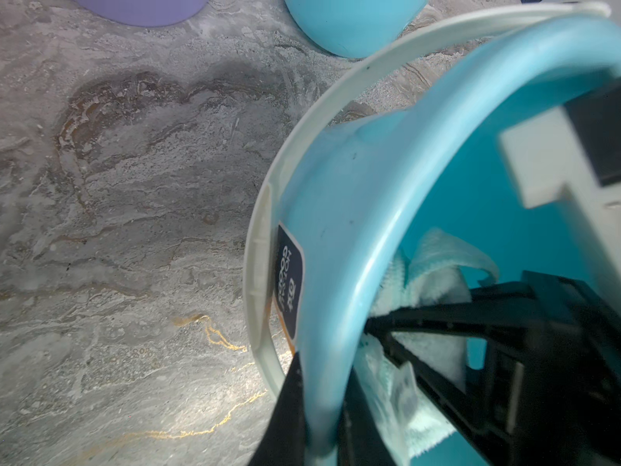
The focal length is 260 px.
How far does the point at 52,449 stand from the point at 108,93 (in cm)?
26.9

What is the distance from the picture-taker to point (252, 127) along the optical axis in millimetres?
276

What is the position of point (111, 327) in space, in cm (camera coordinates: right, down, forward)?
(-16.3, 7.2, 22.7)

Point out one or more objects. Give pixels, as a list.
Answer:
- cloth (432, 282)
- white handle (320, 109)

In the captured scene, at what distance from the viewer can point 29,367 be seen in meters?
0.21

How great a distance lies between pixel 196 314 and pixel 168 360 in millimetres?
40

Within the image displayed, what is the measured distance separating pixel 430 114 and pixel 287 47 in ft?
0.98

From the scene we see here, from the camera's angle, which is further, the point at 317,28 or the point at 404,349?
the point at 317,28

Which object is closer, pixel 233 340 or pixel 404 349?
pixel 404 349

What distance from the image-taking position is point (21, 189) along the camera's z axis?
0.706ft

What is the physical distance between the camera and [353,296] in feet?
0.21

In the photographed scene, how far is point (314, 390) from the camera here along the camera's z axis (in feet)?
0.22

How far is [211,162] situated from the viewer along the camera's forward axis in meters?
0.26

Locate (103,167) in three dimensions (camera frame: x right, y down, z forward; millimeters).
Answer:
(-177, -53, 232)

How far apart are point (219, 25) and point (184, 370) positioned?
1.050 feet

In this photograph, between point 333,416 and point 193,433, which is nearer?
point 333,416

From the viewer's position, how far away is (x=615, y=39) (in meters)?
0.07

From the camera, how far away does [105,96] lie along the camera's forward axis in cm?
23.6
